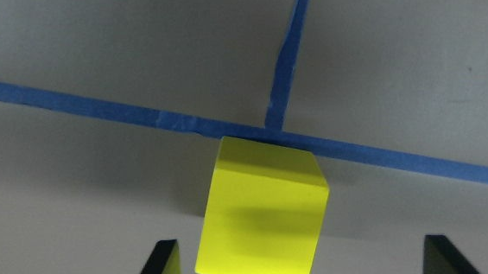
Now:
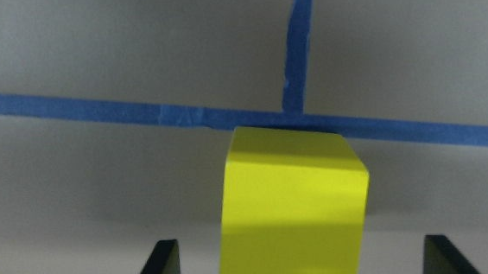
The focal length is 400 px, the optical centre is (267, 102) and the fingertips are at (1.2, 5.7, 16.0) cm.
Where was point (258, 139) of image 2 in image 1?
[242, 150]
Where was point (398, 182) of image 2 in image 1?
[354, 197]
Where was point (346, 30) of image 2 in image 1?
[327, 65]
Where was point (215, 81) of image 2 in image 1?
[210, 96]
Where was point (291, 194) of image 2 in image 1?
[265, 200]
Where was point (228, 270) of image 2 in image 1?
[205, 258]
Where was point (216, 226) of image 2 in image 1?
[199, 219]
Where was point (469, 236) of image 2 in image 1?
[409, 247]
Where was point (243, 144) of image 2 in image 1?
[228, 154]
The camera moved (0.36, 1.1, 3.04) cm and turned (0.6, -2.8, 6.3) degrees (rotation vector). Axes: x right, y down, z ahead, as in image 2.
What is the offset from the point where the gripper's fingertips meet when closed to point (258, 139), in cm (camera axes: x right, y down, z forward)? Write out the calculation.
In image 1: (242, 150)
Lens distortion: small
With the camera's turn undone = (242, 150) rotated by (-0.6, 2.8, -6.3) degrees = (267, 156)
Parallax in y = 156 − 139 = 17 px
Pixels from centre = 156 − 102 = 54 px
Depth = (focal length × move down − pixels from centre × move ahead) ÷ parallax = (400 × 1.1 − 54 × 3.04) ÷ 17 = (440 − 164.16) ÷ 17 = 275.84 ÷ 17 = 16.2 cm
Right of the camera = (x − centre x) × depth ÷ focal length = (258 − 267) × 16.2 ÷ 400 = -0.4 cm
Down from the camera = (y − centre y) × depth ÷ focal length = (139 − 102) × 16.2 ÷ 400 = 1.5 cm
Offset = (right, down, depth) − fingertips = (-0.4, 1.5, 16.2) − (1.2, 5.7, 16.0) = (-1.6, -4.2, 0.2) cm
Is that point where the fingertips would close? no
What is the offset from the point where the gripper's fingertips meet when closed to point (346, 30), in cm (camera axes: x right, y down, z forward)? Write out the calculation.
In image 1: (327, 65)
Lens distortion: small
With the camera's turn undone = (327, 65) rotated by (-0.6, 2.8, -6.3) degrees = (343, 61)
Parallax in y = 61 − 30 = 31 px
Pixels from centre = 61 − 102 = -41 px
Depth = (focal length × move down − pixels from centre × move ahead) ÷ parallax = (400 × 1.1 − (-41) × 3.04) ÷ 31 = (440 − (-124.64)) ÷ 31 = 564.64 ÷ 31 = 18.2 cm
Right of the camera = (x − centre x) × depth ÷ focal length = (346 − 267) × 18.2 ÷ 400 = 3.6 cm
Down from the camera = (y − centre y) × depth ÷ focal length = (30 − 102) × 18.2 ÷ 400 = -3.3 cm
Offset = (right, down, depth) − fingertips = (3.6, -3.3, 18.2) − (1.2, 5.7, 16.0) = (2.4, -9.0, 2.2) cm
Is that point where the fingertips would close? no
